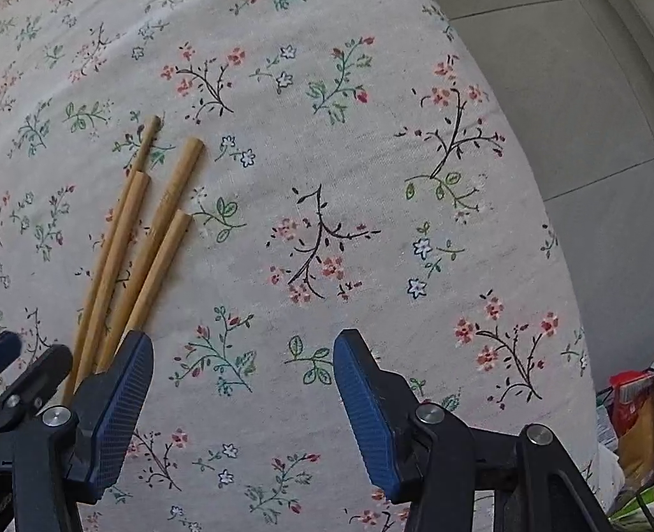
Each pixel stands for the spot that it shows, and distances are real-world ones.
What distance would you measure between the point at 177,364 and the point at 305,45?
18.7 centimetres

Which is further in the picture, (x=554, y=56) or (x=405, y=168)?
(x=554, y=56)

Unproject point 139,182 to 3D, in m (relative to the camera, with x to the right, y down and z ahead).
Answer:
(-0.102, -0.046, 0.195)

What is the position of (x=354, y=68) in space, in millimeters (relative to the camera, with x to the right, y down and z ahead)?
(18, -101, 185)

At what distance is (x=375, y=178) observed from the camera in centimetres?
18.3

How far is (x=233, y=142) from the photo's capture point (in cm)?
19.3

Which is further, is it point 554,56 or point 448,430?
point 554,56

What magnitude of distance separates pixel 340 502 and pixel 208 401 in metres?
0.09

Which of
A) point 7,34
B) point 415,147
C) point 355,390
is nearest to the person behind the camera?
point 355,390

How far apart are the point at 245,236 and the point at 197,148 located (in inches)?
2.19

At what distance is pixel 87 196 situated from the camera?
205 mm

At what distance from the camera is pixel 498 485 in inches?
2.91

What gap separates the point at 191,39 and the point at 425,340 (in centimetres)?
21.3

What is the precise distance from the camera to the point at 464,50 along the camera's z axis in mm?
185

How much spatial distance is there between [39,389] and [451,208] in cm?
20.9

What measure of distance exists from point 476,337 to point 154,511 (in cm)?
21.1

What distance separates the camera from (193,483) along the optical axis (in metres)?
0.19

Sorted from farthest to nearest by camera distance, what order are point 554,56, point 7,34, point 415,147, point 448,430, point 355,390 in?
point 554,56 > point 7,34 > point 415,147 > point 355,390 > point 448,430

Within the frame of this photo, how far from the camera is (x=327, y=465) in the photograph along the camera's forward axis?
0.18 metres

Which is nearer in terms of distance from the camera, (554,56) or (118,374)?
(118,374)

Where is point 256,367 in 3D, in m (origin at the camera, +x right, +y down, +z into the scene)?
(-0.034, 0.051, 0.188)

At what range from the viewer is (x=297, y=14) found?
0.620ft

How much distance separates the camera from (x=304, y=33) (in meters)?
0.19
